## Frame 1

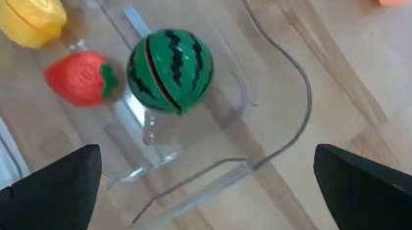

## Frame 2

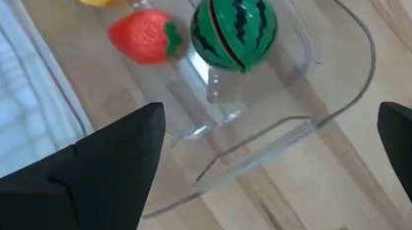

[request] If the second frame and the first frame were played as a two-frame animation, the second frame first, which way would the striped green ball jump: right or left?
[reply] Left
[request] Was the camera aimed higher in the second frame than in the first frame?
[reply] No
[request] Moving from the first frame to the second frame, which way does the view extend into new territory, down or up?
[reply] Down
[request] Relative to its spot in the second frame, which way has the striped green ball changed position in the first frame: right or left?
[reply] Left
